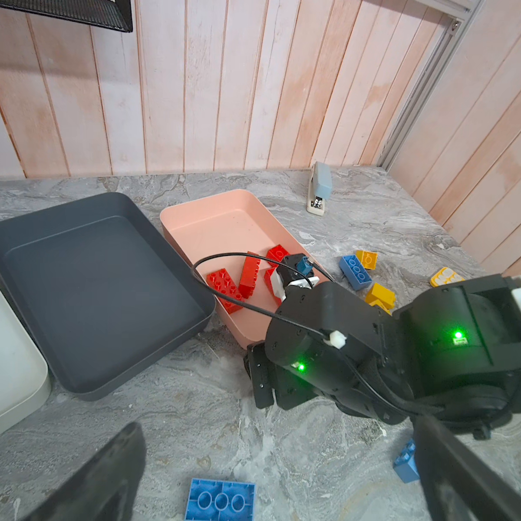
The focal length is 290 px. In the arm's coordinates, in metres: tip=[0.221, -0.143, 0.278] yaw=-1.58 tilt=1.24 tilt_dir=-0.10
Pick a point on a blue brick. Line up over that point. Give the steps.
Blue brick: at (221, 500)
Spot straight below the gripper: below the image
Gap right in the image ≈ 0.006 m
Gap up in the image ≈ 0.016 m
Image right, in the arm's axes = (cos(yaw), sin(yaw)) = (cos(-1.58), sin(-1.58)) = (-0.009, -1.000)
Image up, in the arm's axes = (-sin(yaw), cos(yaw)) = (1.000, -0.009)
Move = gap right × image right + gap up × image up = 0.006 × (-0.009, -1.000) + 0.016 × (1.000, -0.009) = (0.016, -0.006) m
Target = tip + move = (0.221, -0.143) + (0.016, -0.006) = (0.237, -0.149) m
Length of the move = √(0.016² + (-0.006)²) = 0.017 m
Lined up to begin with (within 0.02 m)? 0.017 < 0.02, so yes
